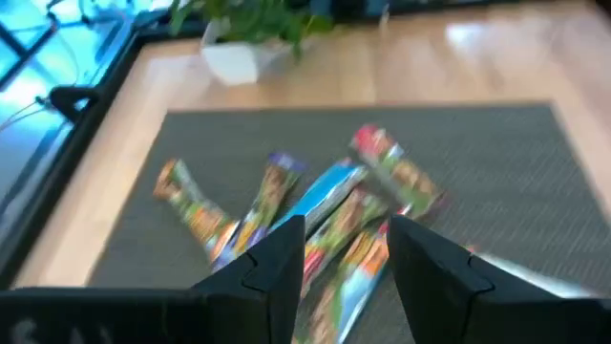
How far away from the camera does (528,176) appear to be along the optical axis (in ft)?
1.012

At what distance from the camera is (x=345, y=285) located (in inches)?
9.89

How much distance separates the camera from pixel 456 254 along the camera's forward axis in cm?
7.3

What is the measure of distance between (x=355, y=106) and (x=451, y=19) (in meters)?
0.231

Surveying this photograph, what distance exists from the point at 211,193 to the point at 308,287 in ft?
0.504

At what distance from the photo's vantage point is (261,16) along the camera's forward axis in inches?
14.41

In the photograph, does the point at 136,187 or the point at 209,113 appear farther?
the point at 209,113

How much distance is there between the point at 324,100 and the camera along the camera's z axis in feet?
1.319

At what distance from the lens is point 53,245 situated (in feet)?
1.080

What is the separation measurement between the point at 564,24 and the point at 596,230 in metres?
0.322

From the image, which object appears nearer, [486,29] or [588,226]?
[588,226]

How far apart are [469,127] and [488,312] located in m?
0.344

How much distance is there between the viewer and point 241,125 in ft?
1.298

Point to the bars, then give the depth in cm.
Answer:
(347, 220), 27.8 cm

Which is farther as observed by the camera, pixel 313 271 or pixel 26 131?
pixel 26 131

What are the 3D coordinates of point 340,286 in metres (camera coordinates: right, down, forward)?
(0.026, 0.091, 0.252)

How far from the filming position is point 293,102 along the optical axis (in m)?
0.408

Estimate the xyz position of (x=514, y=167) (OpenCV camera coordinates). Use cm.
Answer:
(21.2, -0.8, 31.6)
